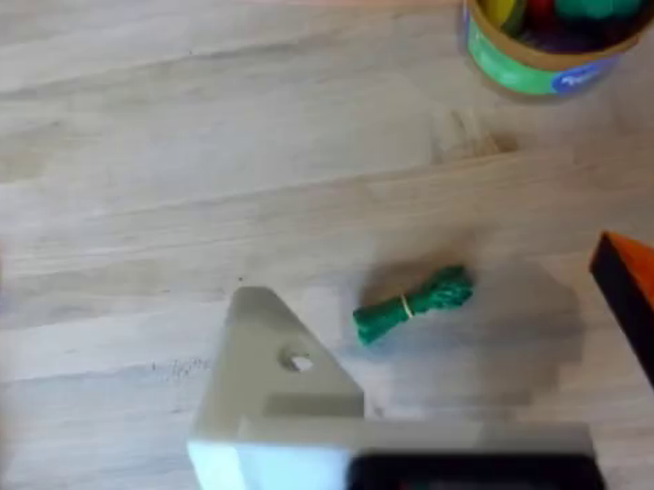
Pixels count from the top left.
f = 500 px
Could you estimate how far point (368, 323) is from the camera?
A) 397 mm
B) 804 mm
A
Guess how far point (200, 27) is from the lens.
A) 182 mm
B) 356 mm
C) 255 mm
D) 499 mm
D
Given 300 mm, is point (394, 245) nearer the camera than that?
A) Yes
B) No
B
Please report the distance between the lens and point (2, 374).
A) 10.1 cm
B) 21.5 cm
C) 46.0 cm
C
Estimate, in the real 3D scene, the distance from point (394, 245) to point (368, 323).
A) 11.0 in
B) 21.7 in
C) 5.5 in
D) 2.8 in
D
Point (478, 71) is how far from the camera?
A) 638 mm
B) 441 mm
B
